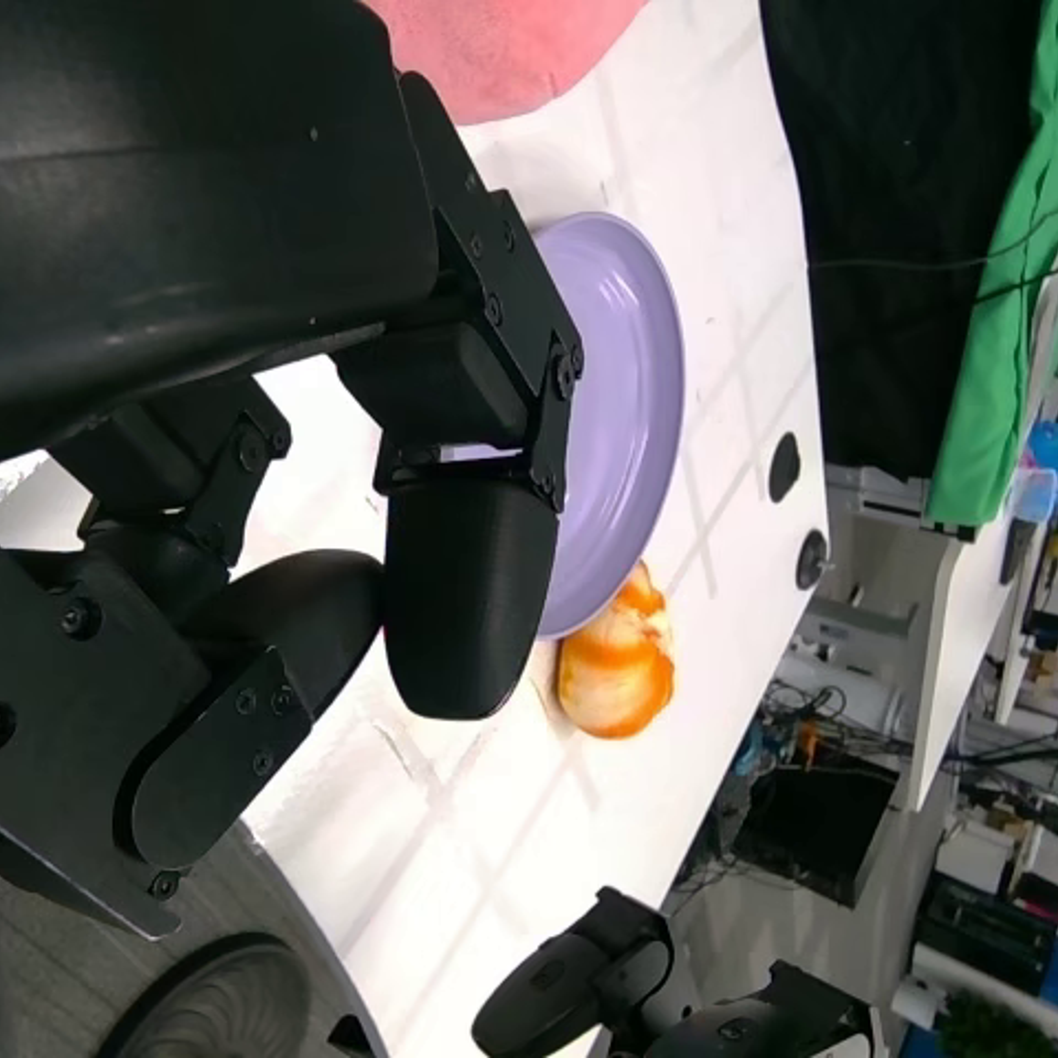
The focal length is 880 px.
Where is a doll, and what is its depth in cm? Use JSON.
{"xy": [618, 671], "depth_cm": 47.6}
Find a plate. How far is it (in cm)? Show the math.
Pixel: (618, 397)
Endpoints: (608, 214), (612, 595)
Size in pixels = sqrt((612 - 608)^2 + (595 - 214)^2) = 381 px
Physical size ≈ 19.8 cm
Depth = focal length * physical size / size in pixels = 880 * 19.8 / 381 = 45.7 cm
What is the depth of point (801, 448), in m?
0.743
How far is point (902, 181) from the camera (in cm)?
83.0
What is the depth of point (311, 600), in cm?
11.9
